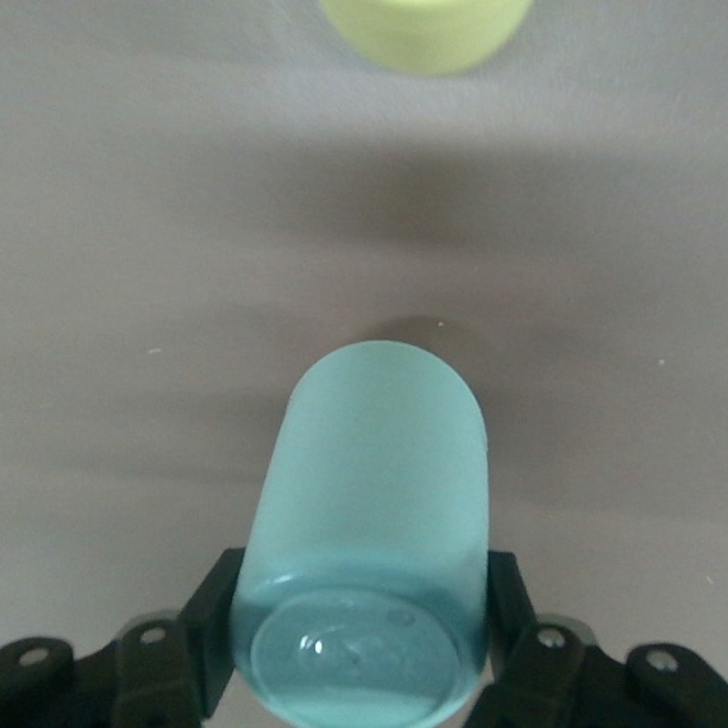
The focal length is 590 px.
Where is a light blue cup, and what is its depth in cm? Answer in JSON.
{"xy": [358, 613], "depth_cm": 11.5}
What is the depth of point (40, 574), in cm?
28.7
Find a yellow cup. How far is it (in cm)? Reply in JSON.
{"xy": [413, 37], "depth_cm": 14.8}
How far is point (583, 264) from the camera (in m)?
0.218
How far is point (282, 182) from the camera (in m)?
0.210
